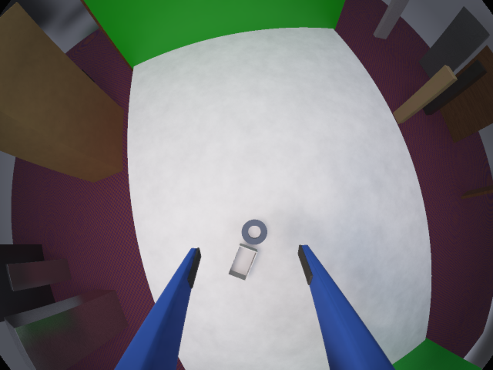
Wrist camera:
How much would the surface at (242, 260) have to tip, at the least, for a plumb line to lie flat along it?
90 degrees

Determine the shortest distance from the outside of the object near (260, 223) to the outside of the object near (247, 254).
0.9 cm

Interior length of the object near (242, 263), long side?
7.4 cm

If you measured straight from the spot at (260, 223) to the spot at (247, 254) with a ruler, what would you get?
8.8 cm

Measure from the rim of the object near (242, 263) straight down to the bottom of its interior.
4.1 cm

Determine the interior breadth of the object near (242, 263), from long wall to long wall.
4.2 cm

